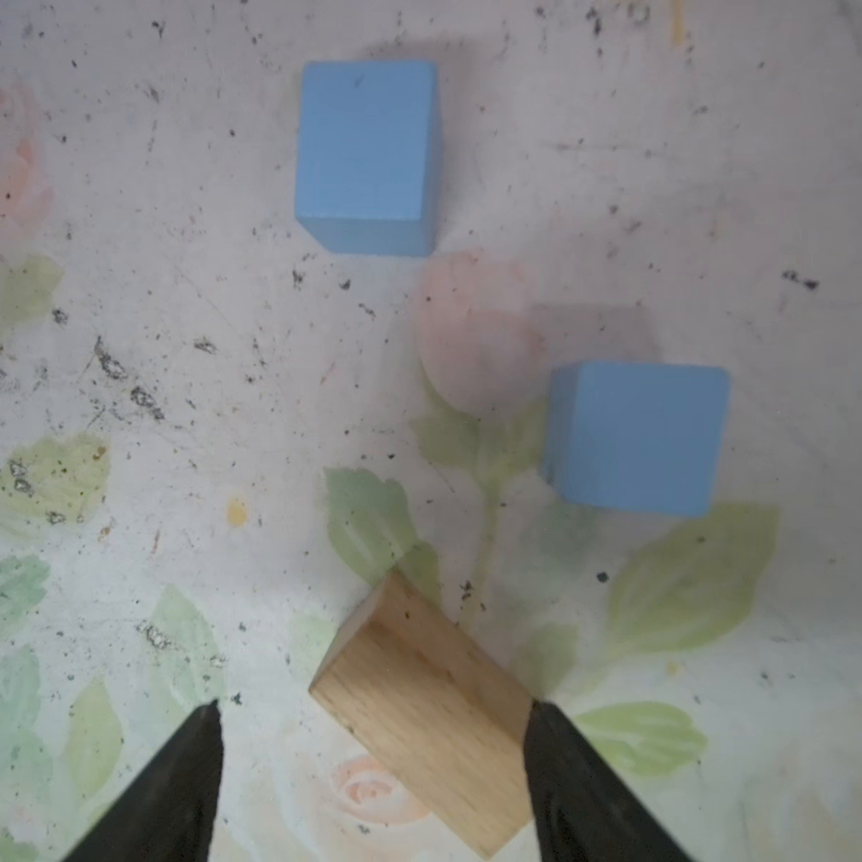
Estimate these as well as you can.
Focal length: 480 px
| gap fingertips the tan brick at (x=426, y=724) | 33 mm. |
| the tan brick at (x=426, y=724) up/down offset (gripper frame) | Down by 24 mm. |
